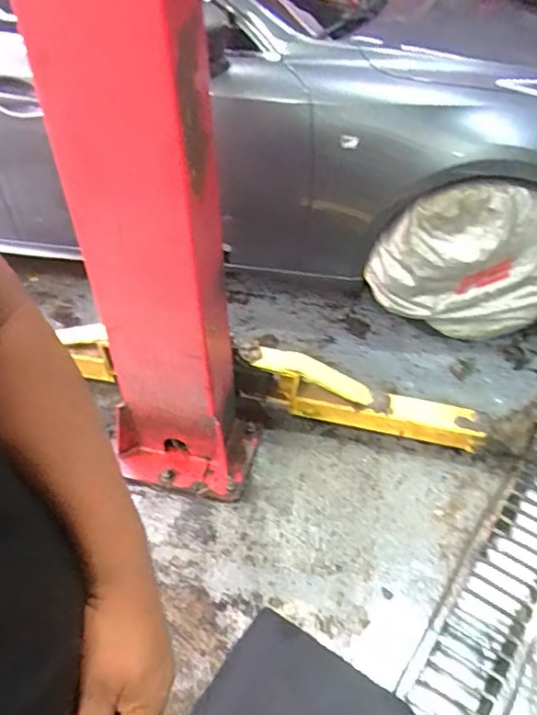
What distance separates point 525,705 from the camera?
3.898ft

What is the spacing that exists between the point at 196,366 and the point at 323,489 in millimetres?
552

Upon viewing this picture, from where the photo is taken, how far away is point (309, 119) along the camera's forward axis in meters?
1.828

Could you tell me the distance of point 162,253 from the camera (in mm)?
1189

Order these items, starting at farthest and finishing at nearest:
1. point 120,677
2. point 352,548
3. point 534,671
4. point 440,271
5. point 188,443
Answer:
point 440,271 > point 188,443 > point 352,548 > point 534,671 > point 120,677

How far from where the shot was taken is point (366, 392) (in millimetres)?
1669

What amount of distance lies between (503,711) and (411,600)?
0.287 metres

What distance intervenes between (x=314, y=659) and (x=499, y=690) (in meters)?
0.413

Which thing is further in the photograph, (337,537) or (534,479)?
(534,479)

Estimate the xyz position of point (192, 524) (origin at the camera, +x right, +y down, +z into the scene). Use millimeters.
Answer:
(-211, 464, 1519)

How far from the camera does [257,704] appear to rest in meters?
1.171

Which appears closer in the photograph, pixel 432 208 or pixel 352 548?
pixel 352 548

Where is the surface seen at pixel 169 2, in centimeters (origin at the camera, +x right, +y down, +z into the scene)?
(-16.8, -60.5, 93.1)

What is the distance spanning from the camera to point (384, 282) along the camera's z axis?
1943 mm

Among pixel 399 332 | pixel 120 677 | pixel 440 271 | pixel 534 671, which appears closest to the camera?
pixel 120 677

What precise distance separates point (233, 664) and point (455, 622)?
555 millimetres

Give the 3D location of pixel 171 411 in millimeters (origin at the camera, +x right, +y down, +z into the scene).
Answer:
(-273, 152, 1540)

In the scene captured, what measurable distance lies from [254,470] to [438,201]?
1.063 metres

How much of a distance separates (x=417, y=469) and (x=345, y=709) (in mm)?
703

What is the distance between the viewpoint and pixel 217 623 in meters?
1.312

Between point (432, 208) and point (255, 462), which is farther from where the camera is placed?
point (432, 208)

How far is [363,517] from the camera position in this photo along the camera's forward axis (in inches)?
60.18

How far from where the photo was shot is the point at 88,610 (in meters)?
0.405
